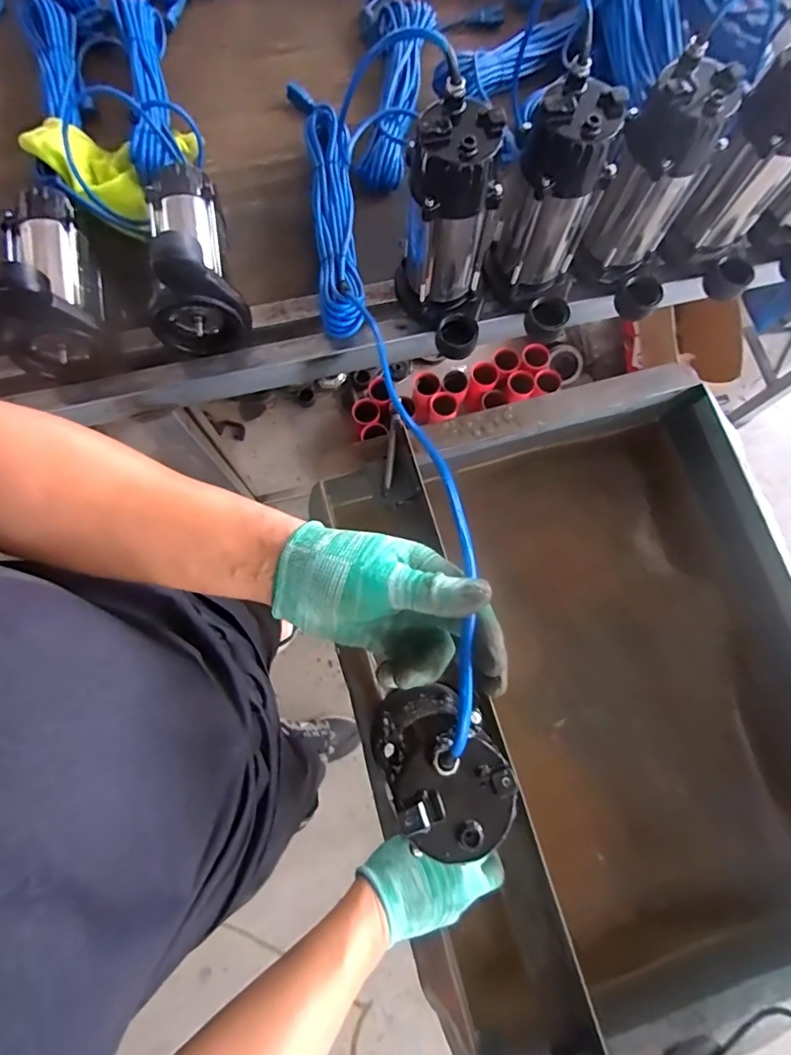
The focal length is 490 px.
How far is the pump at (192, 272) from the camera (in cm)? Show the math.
Opposite edges: (158, 173), (211, 356)
Physical span ≈ 24.4 cm
Span in pixels = sqrt((211 - 158)^2 + (356 - 173)^2) = 191 px
Depth = focal length * physical span / span in pixels = 490 * 24.4 / 191 = 62.6 cm
